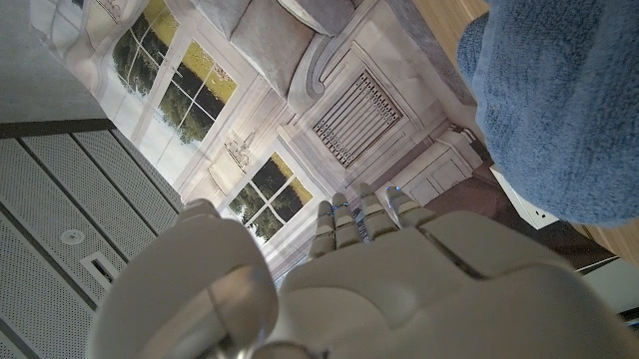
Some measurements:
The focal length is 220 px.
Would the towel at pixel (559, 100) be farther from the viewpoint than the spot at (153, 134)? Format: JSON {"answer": false}
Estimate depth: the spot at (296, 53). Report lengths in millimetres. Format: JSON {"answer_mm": 564}
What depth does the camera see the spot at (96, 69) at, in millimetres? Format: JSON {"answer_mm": 709}
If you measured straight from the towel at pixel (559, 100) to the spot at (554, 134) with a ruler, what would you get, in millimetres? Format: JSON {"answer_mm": 24}
